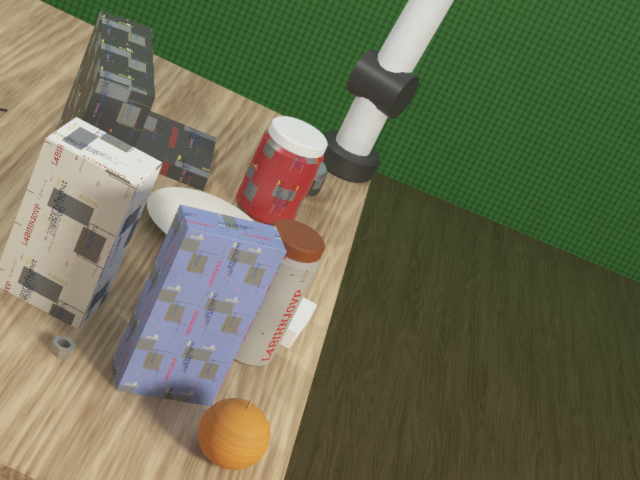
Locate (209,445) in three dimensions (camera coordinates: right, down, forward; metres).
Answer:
(-0.094, 0.176, 1.123)

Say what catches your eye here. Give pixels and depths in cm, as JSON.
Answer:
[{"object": "box", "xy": [197, 306], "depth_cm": 114.7}]

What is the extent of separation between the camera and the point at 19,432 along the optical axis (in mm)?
1077

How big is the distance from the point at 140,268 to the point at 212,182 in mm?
263

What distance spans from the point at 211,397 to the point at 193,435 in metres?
0.05

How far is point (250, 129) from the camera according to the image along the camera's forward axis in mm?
1787

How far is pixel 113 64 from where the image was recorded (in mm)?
1271

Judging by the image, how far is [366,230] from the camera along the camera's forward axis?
3814 millimetres

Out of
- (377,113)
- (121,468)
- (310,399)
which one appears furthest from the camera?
(310,399)

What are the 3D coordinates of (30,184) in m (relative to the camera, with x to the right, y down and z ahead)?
(-0.261, -0.050, 1.185)

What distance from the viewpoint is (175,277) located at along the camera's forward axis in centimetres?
112.4

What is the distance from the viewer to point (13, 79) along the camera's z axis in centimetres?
161.4

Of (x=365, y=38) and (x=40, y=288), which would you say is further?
(x=365, y=38)

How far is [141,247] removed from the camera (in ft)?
4.61

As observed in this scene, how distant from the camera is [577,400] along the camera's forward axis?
348.0cm

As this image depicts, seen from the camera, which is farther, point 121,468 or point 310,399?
point 310,399

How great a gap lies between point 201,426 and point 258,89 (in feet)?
9.94

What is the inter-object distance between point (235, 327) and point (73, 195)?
18.7 cm
